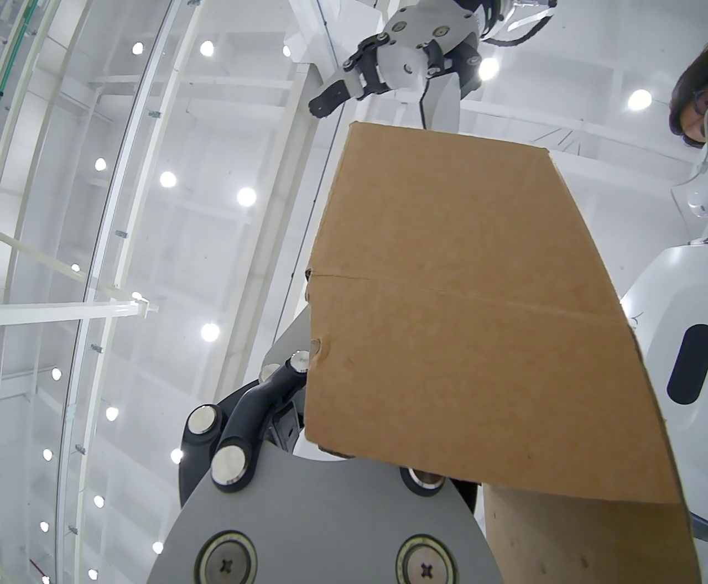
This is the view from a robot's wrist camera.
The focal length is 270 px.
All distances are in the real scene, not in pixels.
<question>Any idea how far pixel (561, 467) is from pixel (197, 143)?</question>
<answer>4626mm</answer>
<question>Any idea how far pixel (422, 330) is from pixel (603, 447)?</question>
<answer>45mm</answer>
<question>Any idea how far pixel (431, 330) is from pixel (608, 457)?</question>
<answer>45mm</answer>
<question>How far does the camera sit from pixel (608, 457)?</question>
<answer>48mm</answer>
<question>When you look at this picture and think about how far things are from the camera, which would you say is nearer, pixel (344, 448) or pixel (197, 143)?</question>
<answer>Pixel (344, 448)</answer>
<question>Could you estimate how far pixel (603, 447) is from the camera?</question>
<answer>49mm</answer>
